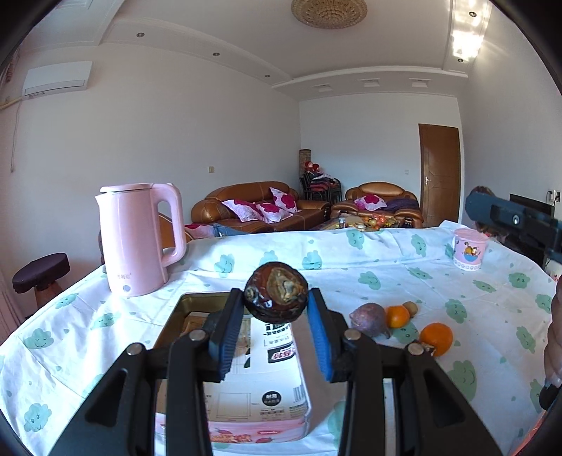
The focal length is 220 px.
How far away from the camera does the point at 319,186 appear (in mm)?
3890

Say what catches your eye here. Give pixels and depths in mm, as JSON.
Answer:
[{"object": "pink kettle", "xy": [140, 239], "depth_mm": 353}, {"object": "purple fruit", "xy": [368, 320], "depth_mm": 228}, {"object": "metal tray", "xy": [189, 305], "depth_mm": 296}]

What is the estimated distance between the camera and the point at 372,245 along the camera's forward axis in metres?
0.47

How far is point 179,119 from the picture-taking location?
2.13 m

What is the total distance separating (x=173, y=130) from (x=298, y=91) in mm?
2912

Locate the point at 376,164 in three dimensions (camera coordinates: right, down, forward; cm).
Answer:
(199.7, -149.8, 373.1)

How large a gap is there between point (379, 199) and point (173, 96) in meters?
3.39

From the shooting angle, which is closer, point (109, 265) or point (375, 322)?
point (375, 322)

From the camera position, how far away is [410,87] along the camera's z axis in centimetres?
268.2

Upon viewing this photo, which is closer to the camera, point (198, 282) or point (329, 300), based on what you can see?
point (329, 300)

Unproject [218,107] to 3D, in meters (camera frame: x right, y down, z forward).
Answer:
(-0.807, -1.898, 2.579)

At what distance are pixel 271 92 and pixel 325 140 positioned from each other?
1540 mm

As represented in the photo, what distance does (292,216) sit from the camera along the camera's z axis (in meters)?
2.85

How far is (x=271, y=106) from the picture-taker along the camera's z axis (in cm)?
351.9

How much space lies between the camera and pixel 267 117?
3469 millimetres

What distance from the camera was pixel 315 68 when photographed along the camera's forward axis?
2796mm

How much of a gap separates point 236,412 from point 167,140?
2.62 m

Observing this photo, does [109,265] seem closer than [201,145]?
Yes
